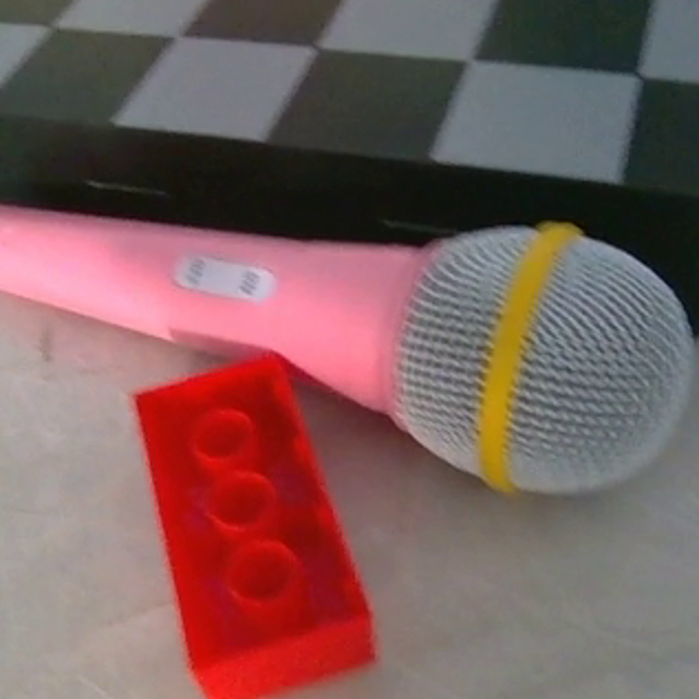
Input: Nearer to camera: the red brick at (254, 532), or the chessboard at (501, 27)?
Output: The red brick.
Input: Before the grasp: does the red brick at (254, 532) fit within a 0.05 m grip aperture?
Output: Yes.
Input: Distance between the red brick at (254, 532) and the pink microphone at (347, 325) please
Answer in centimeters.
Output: 4.5 cm.
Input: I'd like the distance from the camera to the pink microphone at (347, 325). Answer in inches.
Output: 6.7 in.
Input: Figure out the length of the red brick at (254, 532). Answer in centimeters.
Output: 6.5 cm.
